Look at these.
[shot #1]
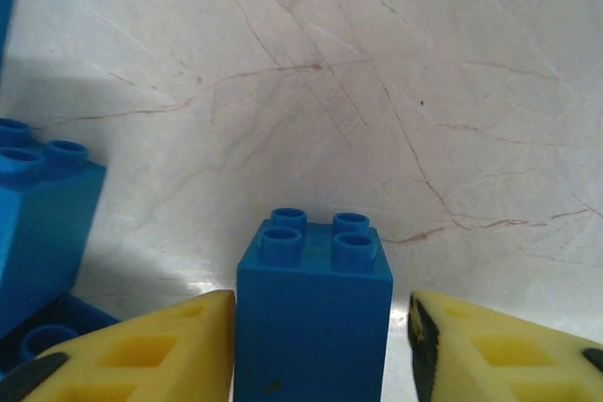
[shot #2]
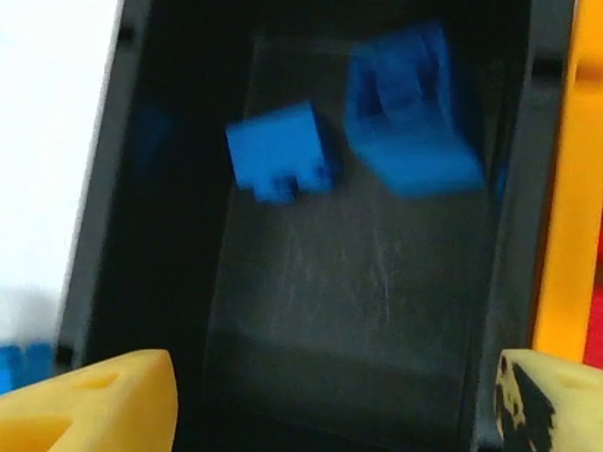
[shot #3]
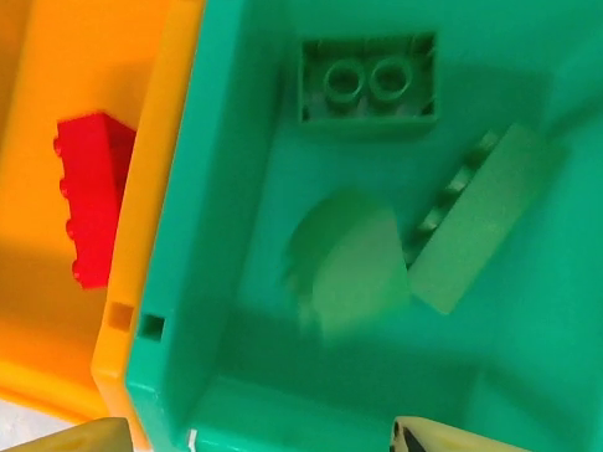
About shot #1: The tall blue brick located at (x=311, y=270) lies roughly 2.0 cm from the fingertips.
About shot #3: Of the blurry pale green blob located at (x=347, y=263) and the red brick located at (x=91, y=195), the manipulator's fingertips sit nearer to the blurry pale green blob.
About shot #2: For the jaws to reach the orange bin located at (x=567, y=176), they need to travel 5.2 cm right, 1.3 cm up and 4.7 cm forward.
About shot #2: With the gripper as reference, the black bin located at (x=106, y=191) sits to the left.
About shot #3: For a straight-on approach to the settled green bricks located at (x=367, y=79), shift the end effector 3.9 cm right and 5.4 cm up.
